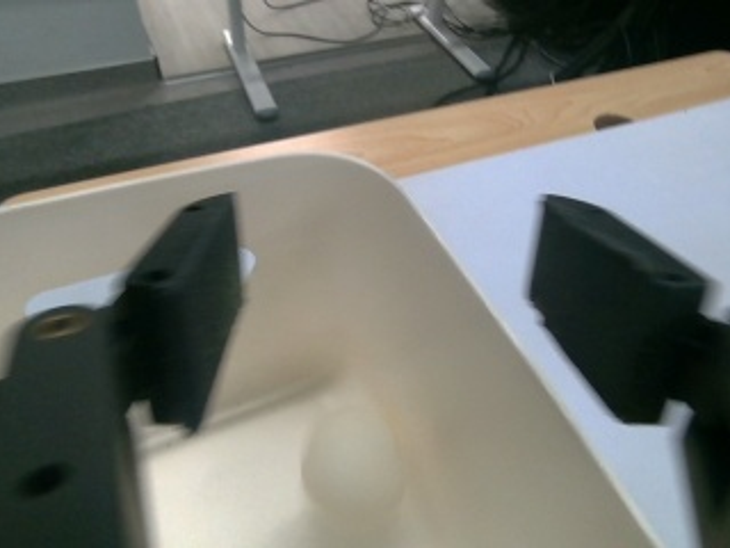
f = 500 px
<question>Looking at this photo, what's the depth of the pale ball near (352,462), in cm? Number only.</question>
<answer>24.0</answer>
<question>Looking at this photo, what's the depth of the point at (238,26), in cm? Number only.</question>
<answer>162.0</answer>
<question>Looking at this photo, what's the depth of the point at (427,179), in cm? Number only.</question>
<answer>39.1</answer>
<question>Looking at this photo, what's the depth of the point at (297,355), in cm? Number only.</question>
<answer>25.3</answer>
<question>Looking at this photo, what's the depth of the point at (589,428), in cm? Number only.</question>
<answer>26.9</answer>
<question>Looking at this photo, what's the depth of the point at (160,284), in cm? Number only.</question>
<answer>7.7</answer>
